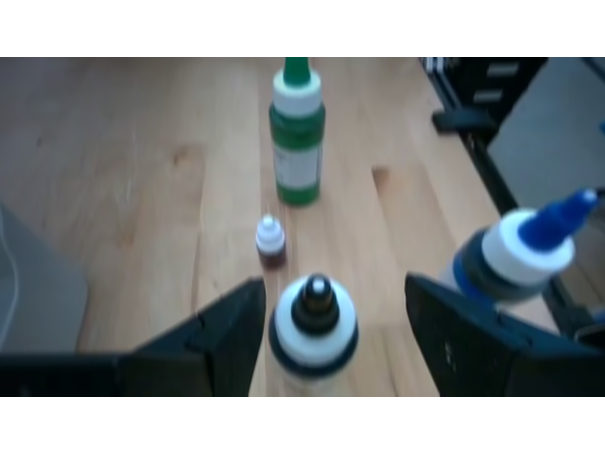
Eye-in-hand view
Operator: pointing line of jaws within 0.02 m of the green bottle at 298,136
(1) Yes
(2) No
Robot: 2
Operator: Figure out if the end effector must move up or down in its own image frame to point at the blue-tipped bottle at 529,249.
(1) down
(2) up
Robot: 2
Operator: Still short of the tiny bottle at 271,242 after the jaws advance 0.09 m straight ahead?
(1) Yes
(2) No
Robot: 2
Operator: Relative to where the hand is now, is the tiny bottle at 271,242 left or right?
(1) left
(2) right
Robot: 1
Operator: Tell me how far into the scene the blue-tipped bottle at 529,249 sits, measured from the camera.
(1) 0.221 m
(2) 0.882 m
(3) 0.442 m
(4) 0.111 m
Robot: 4
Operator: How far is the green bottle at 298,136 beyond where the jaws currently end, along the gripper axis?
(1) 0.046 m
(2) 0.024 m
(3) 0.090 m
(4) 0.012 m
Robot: 3
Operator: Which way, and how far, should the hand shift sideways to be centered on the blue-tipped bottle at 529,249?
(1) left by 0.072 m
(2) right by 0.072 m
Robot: 2
